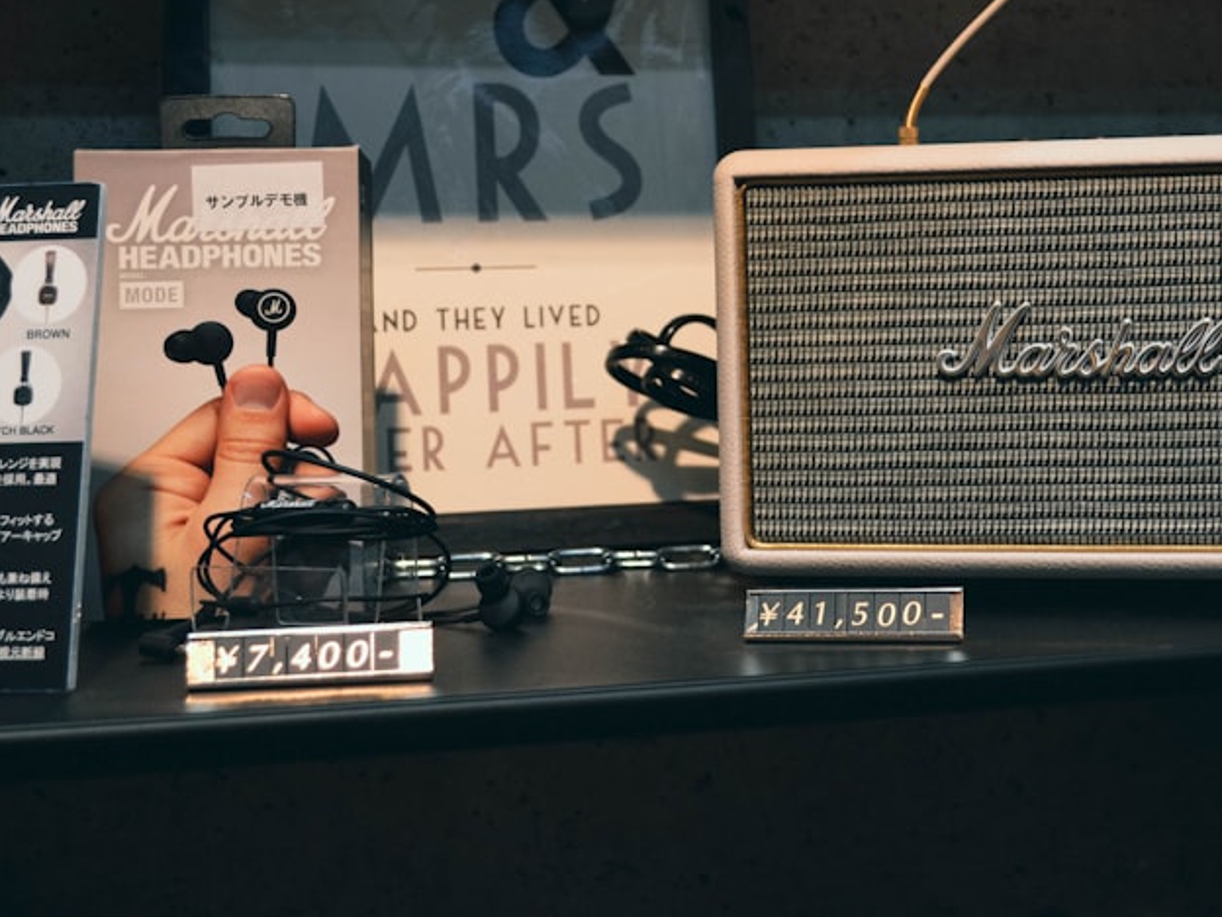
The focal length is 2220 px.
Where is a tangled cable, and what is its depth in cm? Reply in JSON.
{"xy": [318, 537], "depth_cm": 70.7}
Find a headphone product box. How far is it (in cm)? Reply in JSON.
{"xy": [214, 324], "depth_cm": 75.9}
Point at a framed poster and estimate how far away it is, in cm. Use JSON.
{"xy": [488, 89], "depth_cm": 88.9}
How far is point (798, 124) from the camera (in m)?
0.942
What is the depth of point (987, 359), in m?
0.717
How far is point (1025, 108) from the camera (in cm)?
96.7
